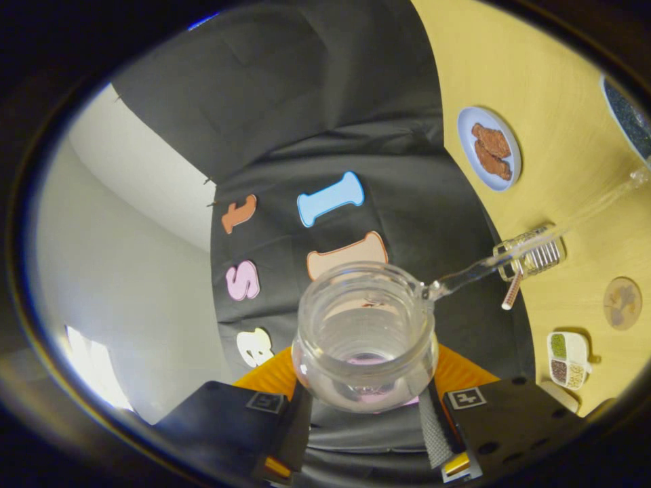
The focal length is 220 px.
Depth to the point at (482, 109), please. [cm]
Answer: about 25.3cm
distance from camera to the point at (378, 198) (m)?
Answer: about 0.849m
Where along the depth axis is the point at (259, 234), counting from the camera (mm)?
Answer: about 1183mm
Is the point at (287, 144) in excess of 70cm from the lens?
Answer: yes
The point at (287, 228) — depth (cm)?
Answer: about 108.2cm
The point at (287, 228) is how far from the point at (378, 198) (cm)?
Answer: about 47.3cm
